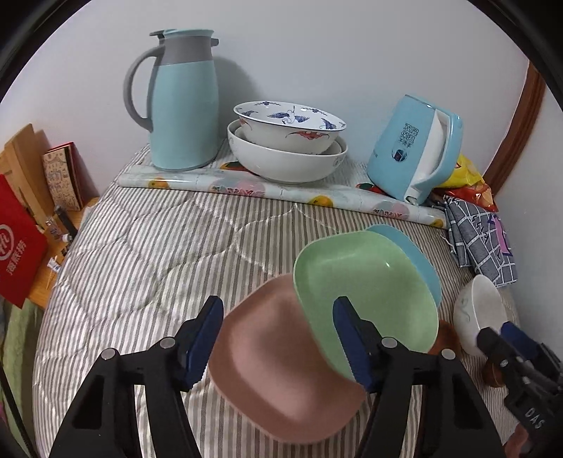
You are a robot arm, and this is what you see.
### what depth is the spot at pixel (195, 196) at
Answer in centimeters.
29.8 centimeters

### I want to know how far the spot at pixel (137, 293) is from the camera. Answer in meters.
0.197 meters

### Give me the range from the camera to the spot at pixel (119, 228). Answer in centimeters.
24.1 centimeters

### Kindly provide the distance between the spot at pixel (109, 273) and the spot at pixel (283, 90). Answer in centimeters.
41.9 centimeters

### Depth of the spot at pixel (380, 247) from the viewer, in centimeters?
21.9 centimeters

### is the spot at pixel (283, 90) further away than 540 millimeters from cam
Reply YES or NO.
NO

